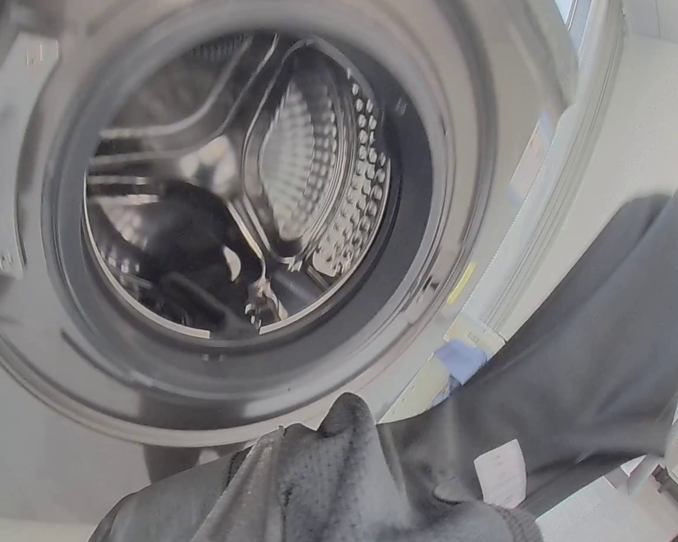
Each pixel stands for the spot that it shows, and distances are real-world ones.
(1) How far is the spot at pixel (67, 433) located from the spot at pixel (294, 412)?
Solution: around 23.5 centimetres
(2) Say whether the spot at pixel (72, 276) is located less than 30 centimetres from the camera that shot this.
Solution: yes
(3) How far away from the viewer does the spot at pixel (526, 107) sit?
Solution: around 28.8 centimetres
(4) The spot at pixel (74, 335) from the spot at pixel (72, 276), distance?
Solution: around 4.7 centimetres
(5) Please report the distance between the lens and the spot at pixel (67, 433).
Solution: around 17.7 centimetres
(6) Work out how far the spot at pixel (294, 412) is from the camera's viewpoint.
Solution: around 33.1 centimetres
